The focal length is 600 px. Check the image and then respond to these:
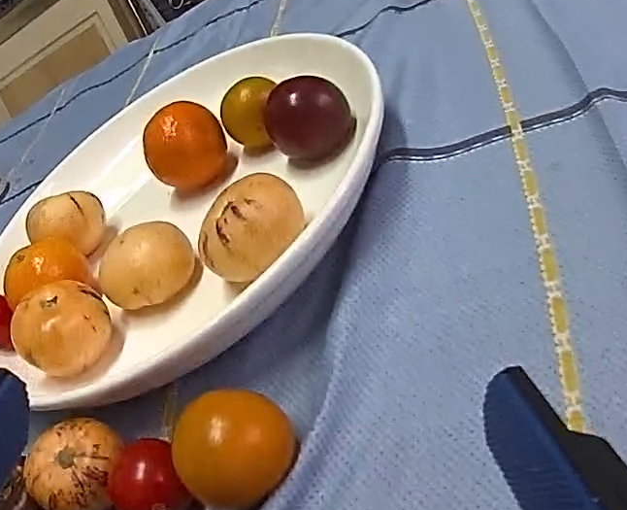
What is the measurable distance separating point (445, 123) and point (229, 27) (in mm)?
324

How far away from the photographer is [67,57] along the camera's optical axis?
1343 mm

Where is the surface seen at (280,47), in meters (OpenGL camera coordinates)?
(-0.018, 0.123, -0.339)

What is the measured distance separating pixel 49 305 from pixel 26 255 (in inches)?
1.93

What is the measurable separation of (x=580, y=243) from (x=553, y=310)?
0.028m

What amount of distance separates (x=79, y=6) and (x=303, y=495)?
1389 mm

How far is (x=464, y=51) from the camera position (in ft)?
0.994

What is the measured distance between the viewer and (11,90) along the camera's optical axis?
1.421 m

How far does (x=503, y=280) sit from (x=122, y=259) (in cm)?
15.6

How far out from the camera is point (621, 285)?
6.70 inches

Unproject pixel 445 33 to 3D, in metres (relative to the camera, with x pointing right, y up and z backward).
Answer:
(0.079, 0.127, -0.326)

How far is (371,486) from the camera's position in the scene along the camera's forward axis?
169 millimetres

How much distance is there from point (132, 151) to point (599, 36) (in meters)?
0.296

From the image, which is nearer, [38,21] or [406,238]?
[406,238]

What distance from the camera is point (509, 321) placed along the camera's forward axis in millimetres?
185

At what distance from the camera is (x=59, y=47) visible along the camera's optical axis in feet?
4.359

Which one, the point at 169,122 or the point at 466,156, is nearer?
the point at 466,156

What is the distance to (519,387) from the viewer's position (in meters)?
0.102

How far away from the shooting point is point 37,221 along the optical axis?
0.983 ft

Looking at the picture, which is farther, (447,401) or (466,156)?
(466,156)

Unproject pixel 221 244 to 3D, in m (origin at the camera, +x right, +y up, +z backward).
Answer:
(-0.034, 0.004, -0.223)

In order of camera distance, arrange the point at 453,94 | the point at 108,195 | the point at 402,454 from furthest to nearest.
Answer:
the point at 108,195 → the point at 453,94 → the point at 402,454

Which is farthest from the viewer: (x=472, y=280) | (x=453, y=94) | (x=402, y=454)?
(x=453, y=94)
